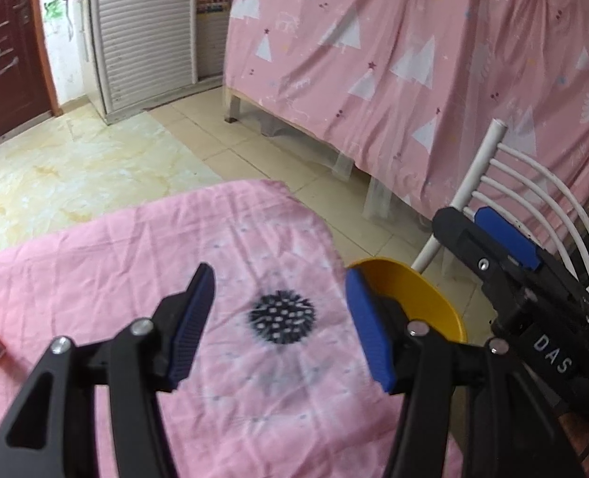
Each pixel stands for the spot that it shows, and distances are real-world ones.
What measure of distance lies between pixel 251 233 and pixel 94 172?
153.1 cm

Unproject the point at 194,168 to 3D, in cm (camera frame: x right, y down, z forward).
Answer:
(-52.5, -36.4, 143.6)

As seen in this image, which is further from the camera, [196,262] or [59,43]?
[59,43]

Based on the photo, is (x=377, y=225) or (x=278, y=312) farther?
(x=377, y=225)

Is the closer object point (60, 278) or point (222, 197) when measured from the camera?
point (60, 278)

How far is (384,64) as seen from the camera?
0.993 metres

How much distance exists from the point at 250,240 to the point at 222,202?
0.053 m

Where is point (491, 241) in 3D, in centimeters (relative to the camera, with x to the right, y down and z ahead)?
(9.1, 0.4, 11.2)

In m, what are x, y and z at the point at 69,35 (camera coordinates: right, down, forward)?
(-1.689, -1.473, 1.261)

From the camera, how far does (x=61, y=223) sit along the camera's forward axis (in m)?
1.073

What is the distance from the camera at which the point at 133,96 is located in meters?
1.614

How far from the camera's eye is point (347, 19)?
3.182 feet

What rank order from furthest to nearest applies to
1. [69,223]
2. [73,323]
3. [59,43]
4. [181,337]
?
[59,43] > [69,223] > [73,323] > [181,337]

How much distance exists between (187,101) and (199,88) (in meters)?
0.188

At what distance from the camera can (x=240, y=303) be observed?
0.229 metres

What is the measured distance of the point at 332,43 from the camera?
1061mm

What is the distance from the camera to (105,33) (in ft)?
3.726

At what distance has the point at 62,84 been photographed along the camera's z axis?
1.502 meters

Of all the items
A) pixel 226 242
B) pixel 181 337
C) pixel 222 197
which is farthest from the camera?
pixel 222 197

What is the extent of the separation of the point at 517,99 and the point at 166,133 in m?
1.874

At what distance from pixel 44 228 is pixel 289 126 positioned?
1524mm

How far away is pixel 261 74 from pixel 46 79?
176.6 centimetres

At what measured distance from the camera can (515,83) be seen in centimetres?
74.3
